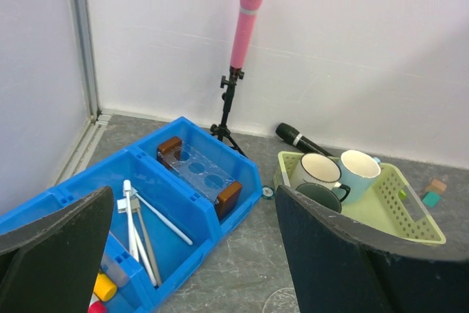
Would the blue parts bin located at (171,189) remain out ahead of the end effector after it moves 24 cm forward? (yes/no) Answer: No.
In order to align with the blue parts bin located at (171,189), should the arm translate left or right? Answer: left
